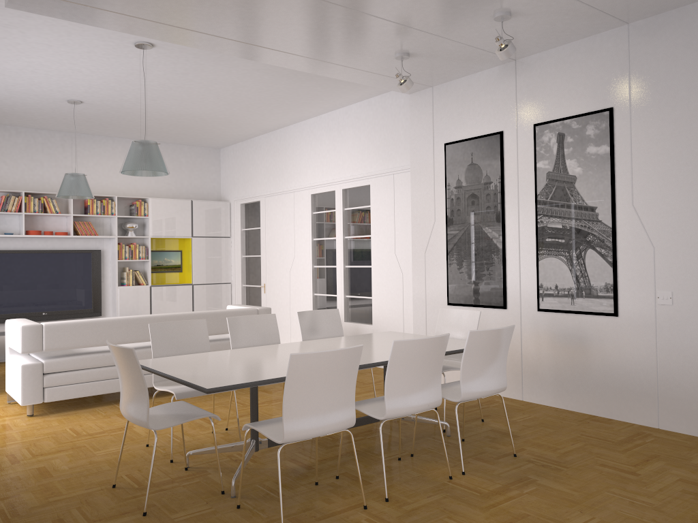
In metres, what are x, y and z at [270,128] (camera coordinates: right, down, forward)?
(-1.24, -1.92, 9.60)

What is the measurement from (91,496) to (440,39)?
14.5 feet

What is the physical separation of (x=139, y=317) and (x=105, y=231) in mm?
4343

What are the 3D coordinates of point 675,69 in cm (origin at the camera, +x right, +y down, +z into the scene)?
(256, -141, 474)

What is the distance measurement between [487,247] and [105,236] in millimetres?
6309

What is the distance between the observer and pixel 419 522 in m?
3.19

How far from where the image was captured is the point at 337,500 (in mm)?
3498

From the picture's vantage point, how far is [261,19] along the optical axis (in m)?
4.82

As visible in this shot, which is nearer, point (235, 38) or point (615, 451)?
point (615, 451)

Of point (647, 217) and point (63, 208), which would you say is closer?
point (647, 217)

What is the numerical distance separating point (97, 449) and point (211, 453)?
1079 mm

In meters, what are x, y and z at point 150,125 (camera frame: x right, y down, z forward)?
(-3.05, -1.89, 9.27)

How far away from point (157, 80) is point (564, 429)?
5629 mm

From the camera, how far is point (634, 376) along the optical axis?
5.00 m

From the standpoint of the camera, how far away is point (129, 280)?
390 inches

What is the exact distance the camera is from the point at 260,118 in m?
8.90

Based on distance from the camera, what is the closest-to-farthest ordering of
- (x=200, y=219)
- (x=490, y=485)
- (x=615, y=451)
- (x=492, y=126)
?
(x=490, y=485) < (x=615, y=451) < (x=492, y=126) < (x=200, y=219)

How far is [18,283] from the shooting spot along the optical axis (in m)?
9.01

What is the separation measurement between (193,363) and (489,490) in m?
2.03

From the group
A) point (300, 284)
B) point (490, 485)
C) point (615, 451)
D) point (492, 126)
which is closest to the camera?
point (490, 485)

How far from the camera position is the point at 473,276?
20.7 feet

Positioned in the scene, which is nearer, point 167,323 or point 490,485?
point 490,485

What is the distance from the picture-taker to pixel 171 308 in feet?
33.6
